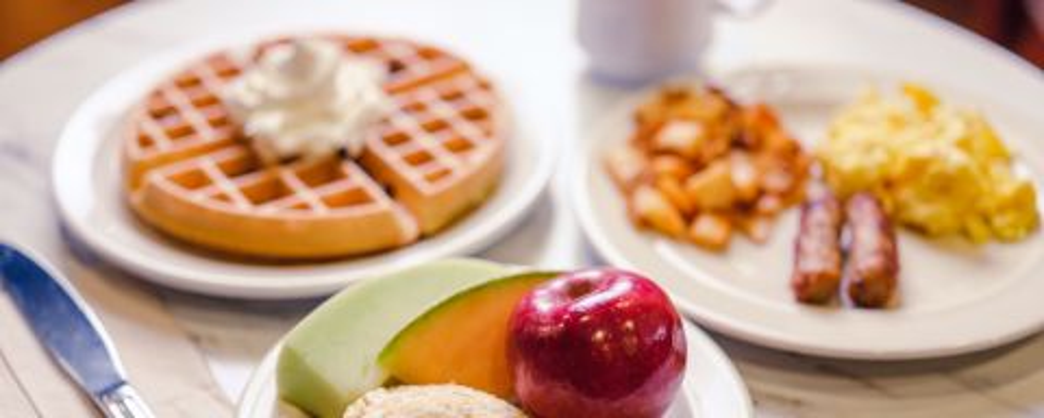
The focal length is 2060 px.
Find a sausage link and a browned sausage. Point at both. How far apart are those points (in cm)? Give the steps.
Sausage link: pixel (871, 253), depth ≈ 89.7 cm
Browned sausage: pixel (818, 249), depth ≈ 90.8 cm
Offset across the image ≈ 2.1 cm
Depth offset = 90.8 - 89.7 = 1.1 cm
Total distance = √(offset across the image² + depth offset²) = √(2.1² + 1.1²) = 2.4 cm
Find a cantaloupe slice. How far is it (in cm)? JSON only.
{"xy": [462, 338], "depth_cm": 79.5}
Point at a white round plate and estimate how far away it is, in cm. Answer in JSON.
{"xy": [240, 277], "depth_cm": 90.5}
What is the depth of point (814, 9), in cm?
117.7
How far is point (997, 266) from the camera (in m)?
0.929
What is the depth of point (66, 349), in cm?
86.6
